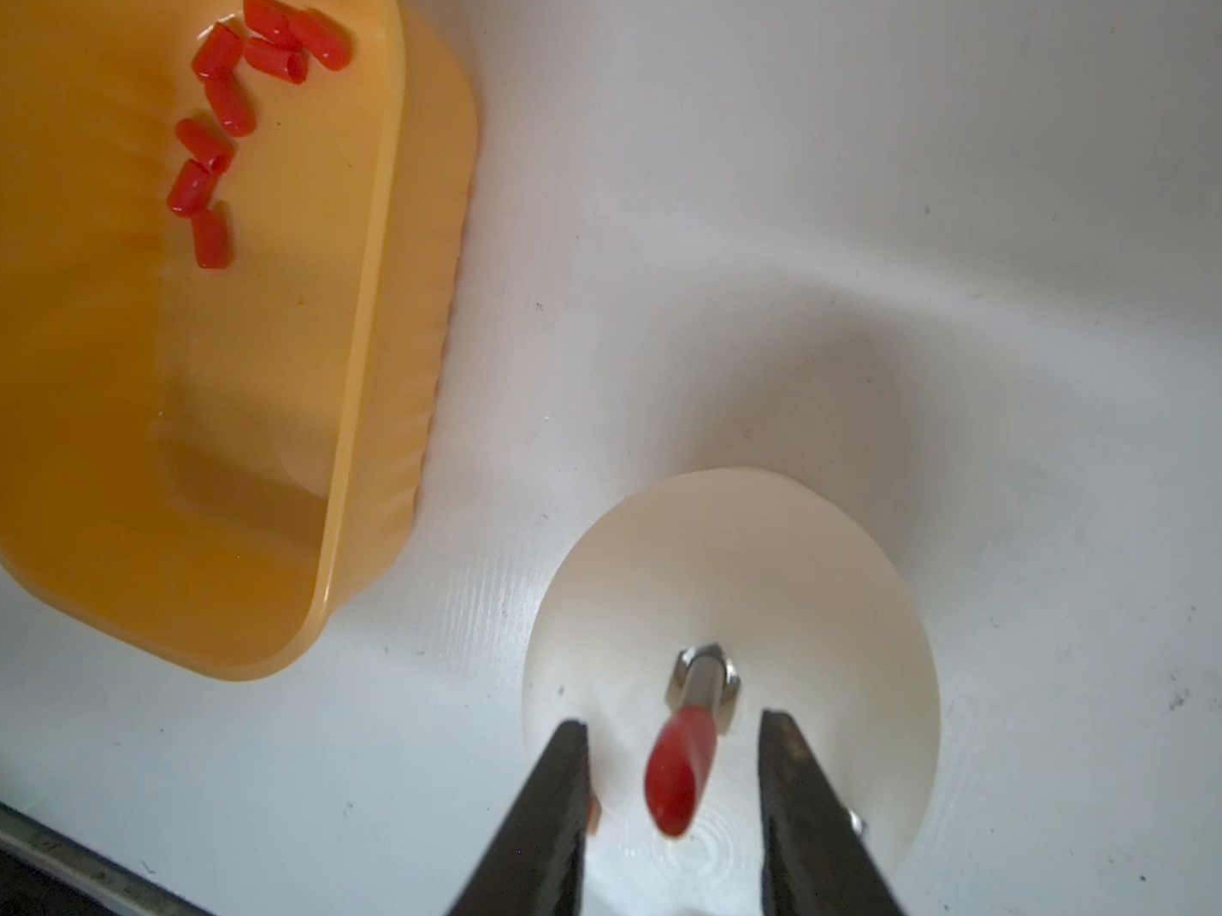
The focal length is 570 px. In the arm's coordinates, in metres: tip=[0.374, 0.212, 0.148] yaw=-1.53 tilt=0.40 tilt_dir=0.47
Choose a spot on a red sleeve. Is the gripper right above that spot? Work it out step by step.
Red sleeve: at (674, 768)
Going straight down, the gripper lands at: (667, 754)
Offset right in the image ≈ 0.002 m
Offset up in the image ≈ 0.002 m
Image right, in the arm's axes = (cos(yaw), sin(yaw)) = (cos(-1.53), sin(-1.53)) = (0.041, -0.999)
Image up, in the arm's axes = (-sin(yaw), cos(yaw)) = (0.999, 0.041)
Move = offset right × image right + offset up × image up = 0.002 × (0.041, -0.999) + 0.002 × (0.999, 0.041) = (0.002, -0.002) m
New position = tip + move = (0.374, 0.212) + (0.002, -0.002) = (0.376, 0.210) m
Length of the move = √(0.002² + (-0.002)²) = 0.003 m
Lined up (within 0.02 m)? 0.003 < 0.02, so yes
